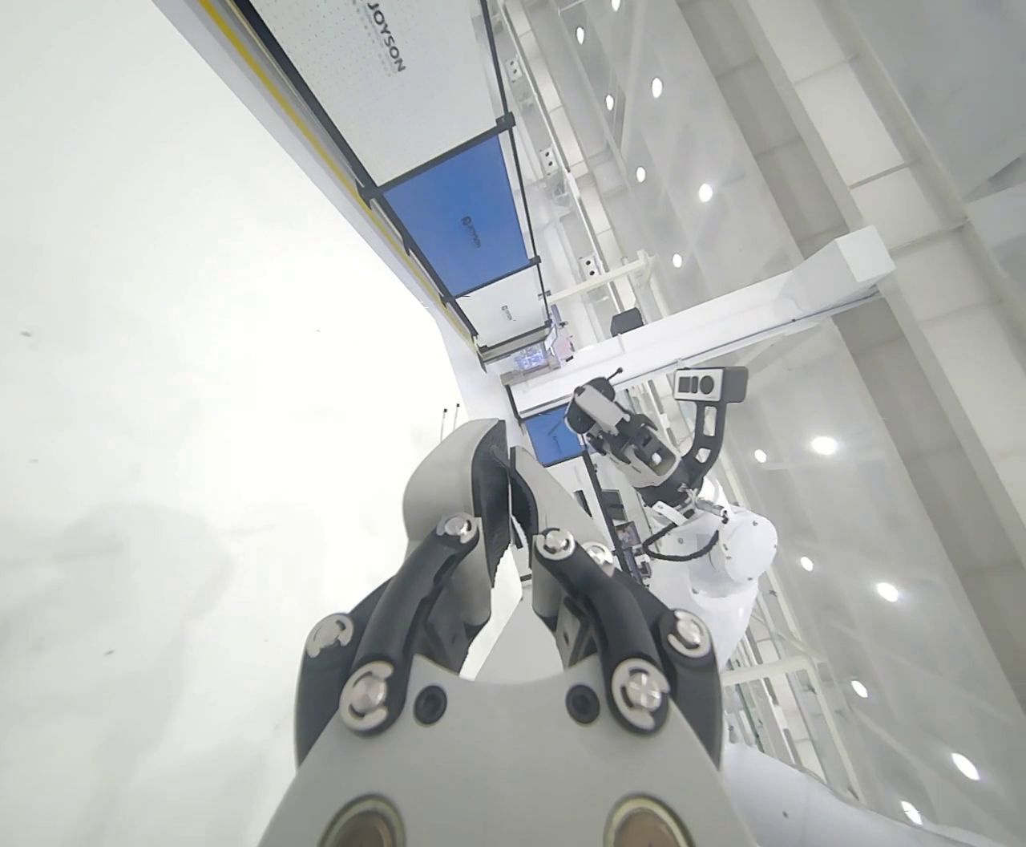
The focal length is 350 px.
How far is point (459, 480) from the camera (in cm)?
10.6
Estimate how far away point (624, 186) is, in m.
4.64
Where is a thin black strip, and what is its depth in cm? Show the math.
Location: (503, 122)
Edges: (376, 195), (513, 118)
Apparent span = sqrt((513 - 376)^2 + (195 - 118)^2) = 157 px
Real span ≈ 76.5 cm
Distance = focal length * real span / apparent span = 350 * 76.5 / 157 = 170.5 cm
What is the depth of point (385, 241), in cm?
202.3
